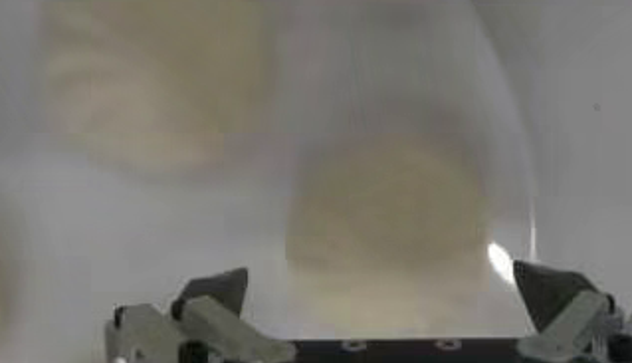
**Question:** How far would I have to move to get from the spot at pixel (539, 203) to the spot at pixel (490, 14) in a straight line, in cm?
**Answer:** I'd say 8.7 cm.

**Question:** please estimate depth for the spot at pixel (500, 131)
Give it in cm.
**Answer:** Depth: 26.9 cm.

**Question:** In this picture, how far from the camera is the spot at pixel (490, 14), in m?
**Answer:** That's 0.277 m.

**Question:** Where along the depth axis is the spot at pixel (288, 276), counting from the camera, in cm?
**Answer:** Roughly 26.5 cm from the viewpoint.

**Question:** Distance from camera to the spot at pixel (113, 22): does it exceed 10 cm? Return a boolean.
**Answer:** True

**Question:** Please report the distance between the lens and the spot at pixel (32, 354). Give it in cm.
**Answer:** I'd estimate 24.5 cm.

